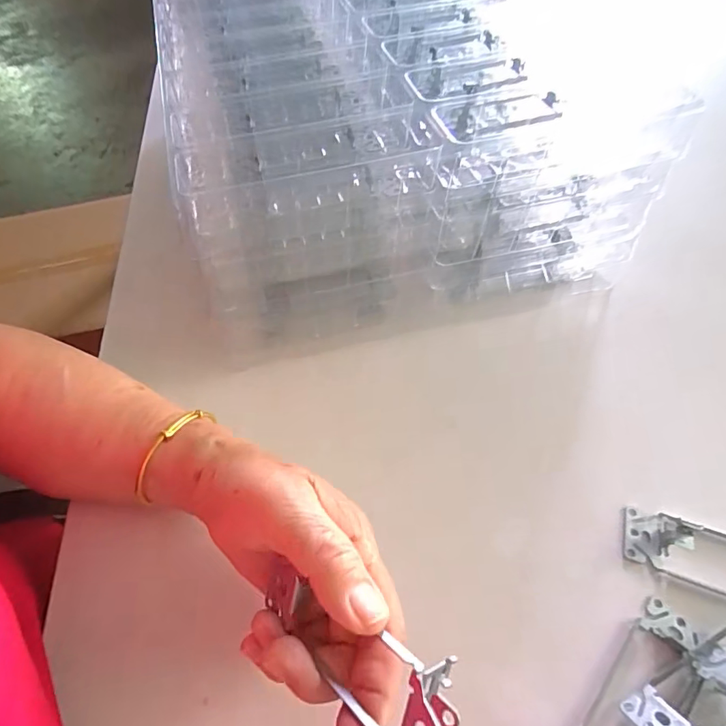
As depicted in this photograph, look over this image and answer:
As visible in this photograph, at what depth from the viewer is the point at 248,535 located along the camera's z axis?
0.228 meters

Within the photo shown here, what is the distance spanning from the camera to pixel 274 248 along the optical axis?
0.317 m

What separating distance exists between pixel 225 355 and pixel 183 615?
185 millimetres

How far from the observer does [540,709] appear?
0.859 ft

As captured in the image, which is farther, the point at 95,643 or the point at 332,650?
the point at 95,643

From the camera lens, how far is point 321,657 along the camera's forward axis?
217 millimetres

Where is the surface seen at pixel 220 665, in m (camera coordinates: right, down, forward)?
(-0.083, 0.173, 0.270)

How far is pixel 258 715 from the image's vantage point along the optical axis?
26.2 cm

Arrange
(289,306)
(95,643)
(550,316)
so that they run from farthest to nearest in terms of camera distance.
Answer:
1. (550,316)
2. (289,306)
3. (95,643)

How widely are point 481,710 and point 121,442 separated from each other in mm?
247

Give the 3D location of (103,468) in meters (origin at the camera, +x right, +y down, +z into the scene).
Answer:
(-0.164, 0.066, 0.285)

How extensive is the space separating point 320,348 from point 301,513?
0.196m

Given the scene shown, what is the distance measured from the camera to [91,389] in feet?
0.950

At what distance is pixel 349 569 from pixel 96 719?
0.184m

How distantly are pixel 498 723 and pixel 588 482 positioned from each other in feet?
0.501

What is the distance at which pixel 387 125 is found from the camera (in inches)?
13.45

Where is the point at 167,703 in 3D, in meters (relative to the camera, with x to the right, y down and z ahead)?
(-0.109, 0.188, 0.259)

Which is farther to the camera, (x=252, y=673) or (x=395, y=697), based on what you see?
(x=252, y=673)

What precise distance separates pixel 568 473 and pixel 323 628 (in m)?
0.194

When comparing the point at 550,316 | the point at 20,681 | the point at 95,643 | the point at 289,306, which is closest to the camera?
the point at 20,681

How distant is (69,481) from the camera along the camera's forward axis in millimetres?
293

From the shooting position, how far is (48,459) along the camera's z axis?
11.54 inches
